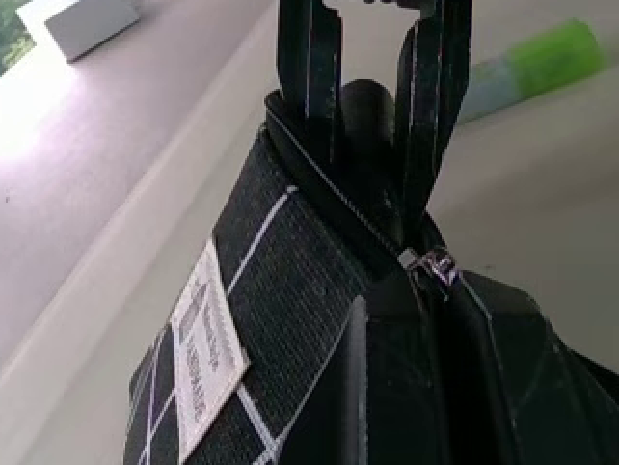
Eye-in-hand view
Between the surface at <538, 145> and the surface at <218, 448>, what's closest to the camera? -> The surface at <218, 448>.
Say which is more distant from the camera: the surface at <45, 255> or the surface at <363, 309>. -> The surface at <45, 255>.
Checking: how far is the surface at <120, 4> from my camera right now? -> 71.2 cm.
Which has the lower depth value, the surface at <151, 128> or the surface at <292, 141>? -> The surface at <292, 141>.
